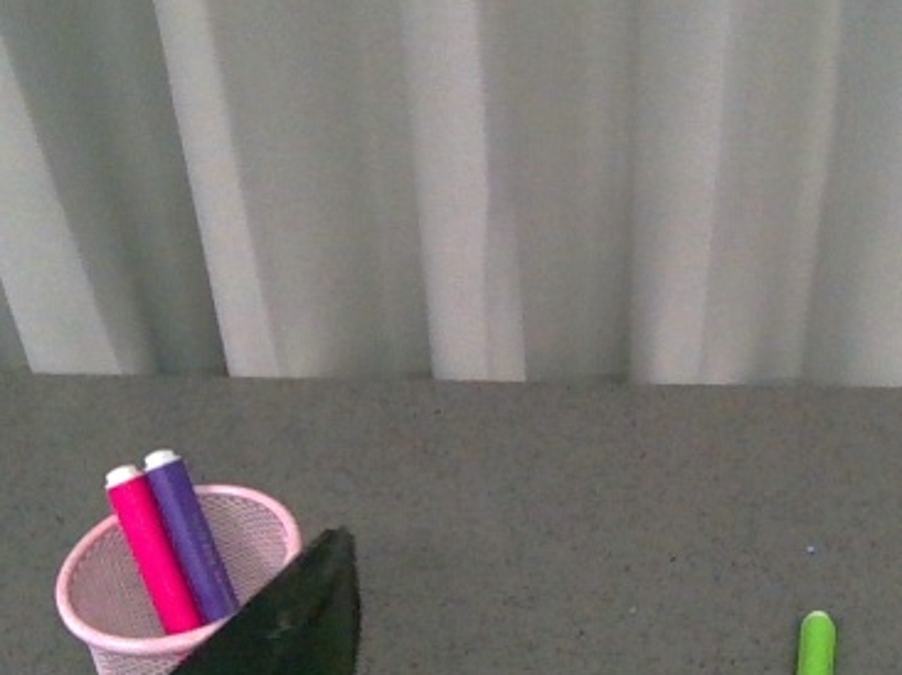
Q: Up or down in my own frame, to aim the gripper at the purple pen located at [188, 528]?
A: The gripper should go down.
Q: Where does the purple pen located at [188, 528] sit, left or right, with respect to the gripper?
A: Left.
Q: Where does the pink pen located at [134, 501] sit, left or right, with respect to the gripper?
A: Left.
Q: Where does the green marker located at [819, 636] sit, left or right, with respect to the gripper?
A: Right.
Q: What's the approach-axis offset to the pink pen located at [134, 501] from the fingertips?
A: Estimated 20.0 cm.
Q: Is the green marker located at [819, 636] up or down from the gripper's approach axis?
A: It's down in the gripper's frame.
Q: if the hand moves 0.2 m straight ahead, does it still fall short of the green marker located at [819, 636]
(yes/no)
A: yes
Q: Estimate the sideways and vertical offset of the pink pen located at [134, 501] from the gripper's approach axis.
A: It's 15.8 cm left and 15.6 cm down.
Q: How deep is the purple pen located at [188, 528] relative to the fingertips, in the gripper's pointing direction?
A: 19.7 cm in the pointing direction.
